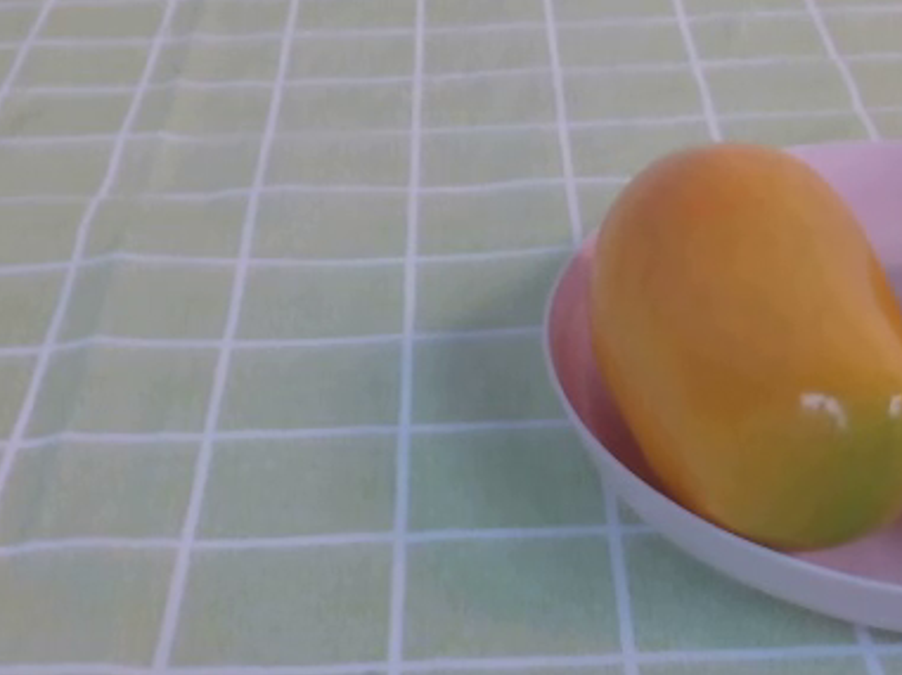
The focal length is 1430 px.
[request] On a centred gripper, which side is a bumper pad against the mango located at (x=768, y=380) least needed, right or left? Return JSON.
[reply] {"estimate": "left"}
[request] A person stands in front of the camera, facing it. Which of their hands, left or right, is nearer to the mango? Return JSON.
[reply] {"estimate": "left"}
